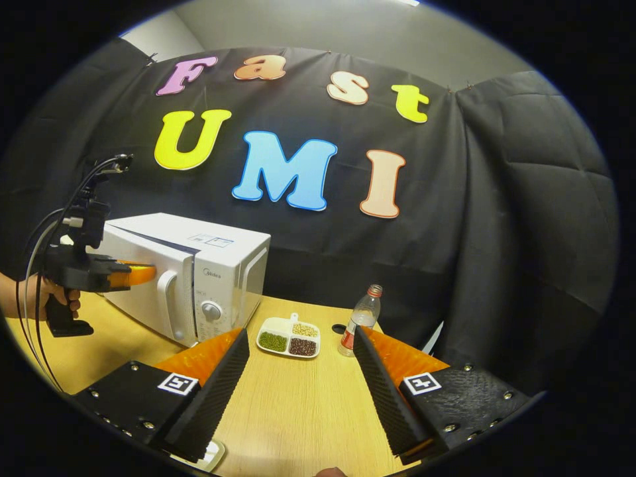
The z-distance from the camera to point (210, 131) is 66.4 cm.
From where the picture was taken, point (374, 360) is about 9.8 cm away.
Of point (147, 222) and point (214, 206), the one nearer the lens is point (147, 222).
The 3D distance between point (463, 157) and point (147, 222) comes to 119.4 cm.
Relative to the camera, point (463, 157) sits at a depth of 71.2 cm.
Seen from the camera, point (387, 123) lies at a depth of 72.2 cm.
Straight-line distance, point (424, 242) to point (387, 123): 56.9 cm.
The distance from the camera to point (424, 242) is 75.4 cm.
